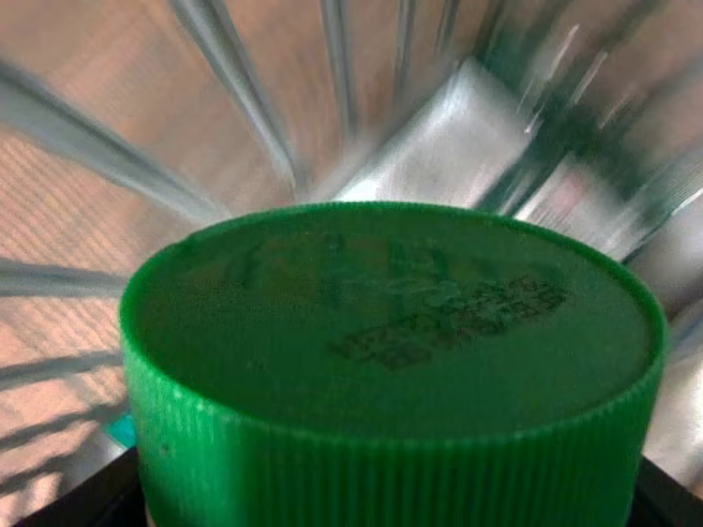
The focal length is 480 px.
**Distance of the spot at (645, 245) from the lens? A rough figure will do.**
248 mm from the camera.

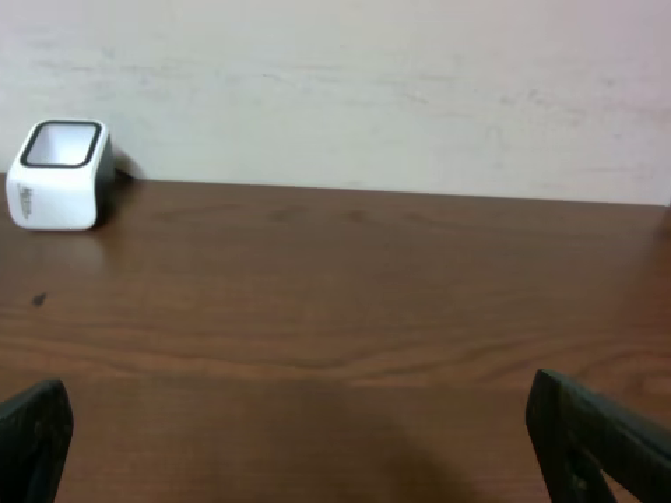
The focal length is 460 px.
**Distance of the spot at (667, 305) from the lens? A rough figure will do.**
454 mm from the camera.

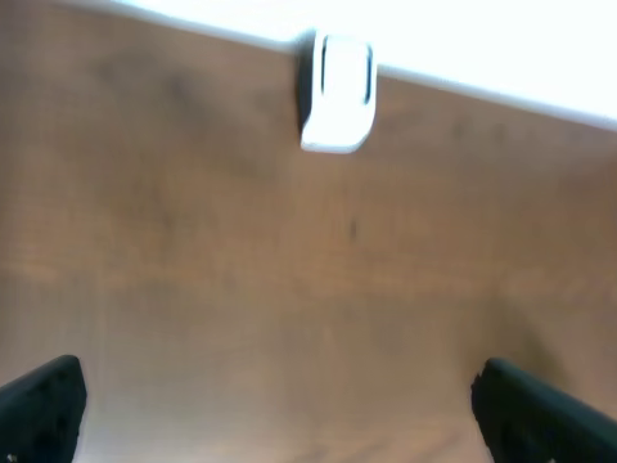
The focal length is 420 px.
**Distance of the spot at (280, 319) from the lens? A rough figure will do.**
490 mm from the camera.

